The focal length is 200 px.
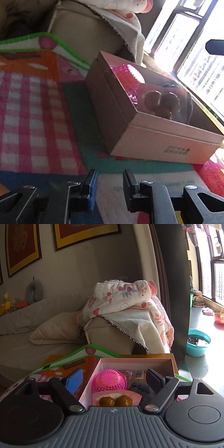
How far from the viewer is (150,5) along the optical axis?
56.2 centimetres

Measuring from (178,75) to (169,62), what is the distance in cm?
34.4

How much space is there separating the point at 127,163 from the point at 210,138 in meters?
0.15

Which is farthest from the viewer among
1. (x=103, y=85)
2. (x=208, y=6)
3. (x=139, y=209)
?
(x=208, y=6)

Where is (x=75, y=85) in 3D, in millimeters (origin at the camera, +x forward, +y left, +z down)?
(360, 66, -49)

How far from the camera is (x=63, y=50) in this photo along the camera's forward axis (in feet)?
1.47

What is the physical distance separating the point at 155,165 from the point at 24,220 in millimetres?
227

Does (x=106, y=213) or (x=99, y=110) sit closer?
(x=106, y=213)

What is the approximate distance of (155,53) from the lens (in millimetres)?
3412

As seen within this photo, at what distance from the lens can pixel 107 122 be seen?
10.46 inches

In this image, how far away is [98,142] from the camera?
10.10 inches

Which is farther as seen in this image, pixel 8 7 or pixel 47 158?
pixel 8 7

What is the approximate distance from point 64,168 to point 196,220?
0.16 metres

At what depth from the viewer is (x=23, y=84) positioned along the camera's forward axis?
0.944ft

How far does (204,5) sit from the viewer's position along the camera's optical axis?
239.8 cm

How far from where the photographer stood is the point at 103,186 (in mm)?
200

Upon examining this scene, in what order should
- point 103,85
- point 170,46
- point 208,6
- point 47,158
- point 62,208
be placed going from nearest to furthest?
1. point 62,208
2. point 47,158
3. point 103,85
4. point 208,6
5. point 170,46

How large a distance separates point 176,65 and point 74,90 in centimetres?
283.9

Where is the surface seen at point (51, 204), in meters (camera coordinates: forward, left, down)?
(0.074, 0.025, 0.038)

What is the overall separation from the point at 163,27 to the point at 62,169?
353.6cm

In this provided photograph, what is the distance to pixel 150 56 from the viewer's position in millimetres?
3352

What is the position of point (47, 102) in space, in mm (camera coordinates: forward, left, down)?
(279, 93, -15)

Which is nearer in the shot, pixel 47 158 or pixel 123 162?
pixel 47 158
